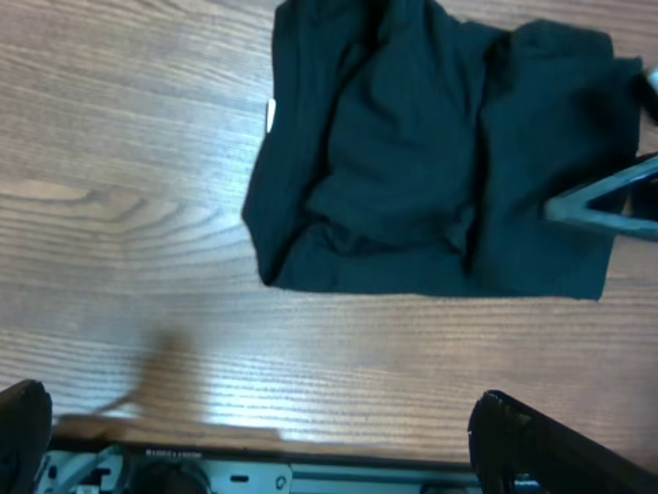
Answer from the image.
Q1. Can you tell me the distance from the gripper's fingers to the black cloth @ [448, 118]? Report lengths in millimeters.
A1. About 345 millimeters.

